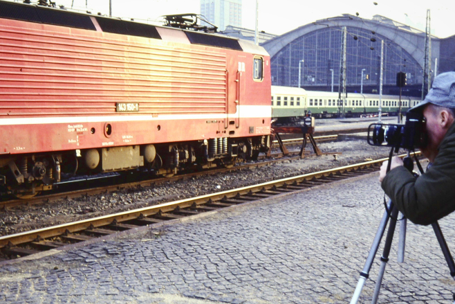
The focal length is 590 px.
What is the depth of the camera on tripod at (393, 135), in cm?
315.8
